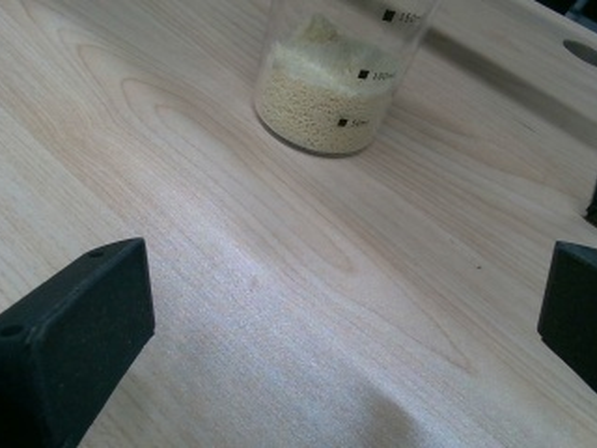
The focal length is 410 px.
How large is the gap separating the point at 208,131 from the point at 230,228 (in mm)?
50

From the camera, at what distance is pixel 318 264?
5.39 inches

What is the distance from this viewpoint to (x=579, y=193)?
208 millimetres

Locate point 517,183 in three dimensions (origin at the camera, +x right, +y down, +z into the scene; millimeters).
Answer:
(110, -20, 199)

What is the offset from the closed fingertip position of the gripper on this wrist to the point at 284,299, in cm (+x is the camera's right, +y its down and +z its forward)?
(-1.6, 1.7, 1.3)

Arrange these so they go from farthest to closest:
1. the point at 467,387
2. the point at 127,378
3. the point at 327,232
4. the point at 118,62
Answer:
the point at 118,62
the point at 327,232
the point at 467,387
the point at 127,378

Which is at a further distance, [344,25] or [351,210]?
[351,210]

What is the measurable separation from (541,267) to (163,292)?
147 millimetres

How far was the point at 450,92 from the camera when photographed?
0.244m

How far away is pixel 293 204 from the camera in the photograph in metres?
0.152

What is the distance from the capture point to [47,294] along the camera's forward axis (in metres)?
0.062

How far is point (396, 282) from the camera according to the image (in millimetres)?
140

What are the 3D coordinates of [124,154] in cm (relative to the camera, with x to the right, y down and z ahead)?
(-6.2, -2.5, 14.7)

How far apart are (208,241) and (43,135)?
0.071m

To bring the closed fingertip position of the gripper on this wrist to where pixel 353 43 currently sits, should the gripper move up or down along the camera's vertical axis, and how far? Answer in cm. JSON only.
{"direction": "up", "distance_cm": 6.8}

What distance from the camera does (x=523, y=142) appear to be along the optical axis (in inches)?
8.92

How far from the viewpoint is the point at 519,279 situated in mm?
156

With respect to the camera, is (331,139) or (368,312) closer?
(368,312)

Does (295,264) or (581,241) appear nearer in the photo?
(295,264)

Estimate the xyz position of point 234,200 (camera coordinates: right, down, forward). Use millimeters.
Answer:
(-23, -8, 146)

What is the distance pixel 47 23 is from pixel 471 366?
8.81 inches

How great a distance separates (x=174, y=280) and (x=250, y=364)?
0.033 meters

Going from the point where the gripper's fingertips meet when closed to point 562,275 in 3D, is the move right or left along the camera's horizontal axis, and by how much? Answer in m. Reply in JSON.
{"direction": "right", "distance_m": 0.039}

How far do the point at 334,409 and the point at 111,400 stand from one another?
0.183ft

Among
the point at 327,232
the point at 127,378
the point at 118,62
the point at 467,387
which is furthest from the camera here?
the point at 118,62

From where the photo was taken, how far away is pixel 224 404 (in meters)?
0.102

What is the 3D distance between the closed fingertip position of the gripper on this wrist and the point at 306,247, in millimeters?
30
